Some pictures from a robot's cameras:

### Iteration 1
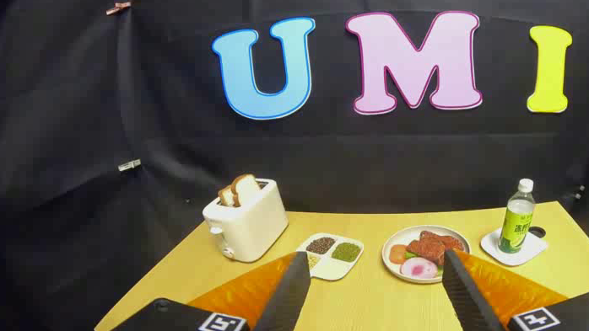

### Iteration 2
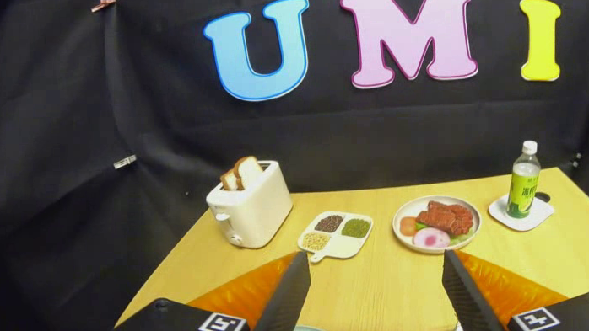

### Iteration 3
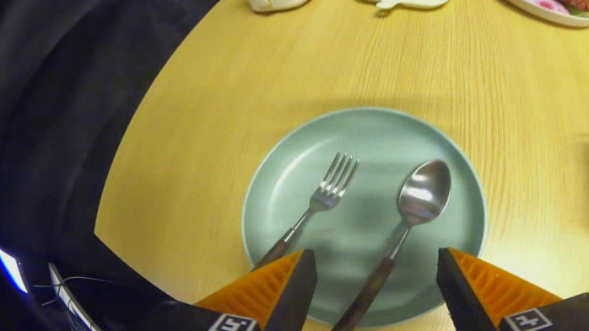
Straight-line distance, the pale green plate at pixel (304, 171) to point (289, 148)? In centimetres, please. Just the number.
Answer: 2.8
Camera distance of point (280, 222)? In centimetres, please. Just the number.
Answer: 24.7
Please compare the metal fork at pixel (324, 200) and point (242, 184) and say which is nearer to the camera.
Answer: metal fork at pixel (324, 200)
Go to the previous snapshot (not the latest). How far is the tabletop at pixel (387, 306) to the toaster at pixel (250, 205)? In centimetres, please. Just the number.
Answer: 38.4
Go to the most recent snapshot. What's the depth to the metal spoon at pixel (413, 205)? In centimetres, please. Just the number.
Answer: 20.2
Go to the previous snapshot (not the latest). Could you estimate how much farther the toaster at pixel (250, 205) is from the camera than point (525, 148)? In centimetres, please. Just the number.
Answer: 24.2
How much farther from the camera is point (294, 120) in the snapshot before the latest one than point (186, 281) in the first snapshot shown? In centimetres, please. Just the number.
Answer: 17.2
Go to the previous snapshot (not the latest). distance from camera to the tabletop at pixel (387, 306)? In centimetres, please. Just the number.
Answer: 41.1
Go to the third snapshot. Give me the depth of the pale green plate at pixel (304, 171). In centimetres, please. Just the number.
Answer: 25.7
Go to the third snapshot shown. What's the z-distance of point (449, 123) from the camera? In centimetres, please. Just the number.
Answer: 22.8
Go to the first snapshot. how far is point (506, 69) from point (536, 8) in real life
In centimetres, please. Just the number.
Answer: 24.3
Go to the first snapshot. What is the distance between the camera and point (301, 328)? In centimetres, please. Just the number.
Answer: 44.5
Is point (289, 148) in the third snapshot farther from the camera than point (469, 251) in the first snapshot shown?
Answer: No
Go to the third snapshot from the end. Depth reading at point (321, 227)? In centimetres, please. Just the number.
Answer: 79.6
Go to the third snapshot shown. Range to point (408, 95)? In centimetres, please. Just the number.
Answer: 25.7
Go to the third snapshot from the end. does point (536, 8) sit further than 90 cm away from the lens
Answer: No
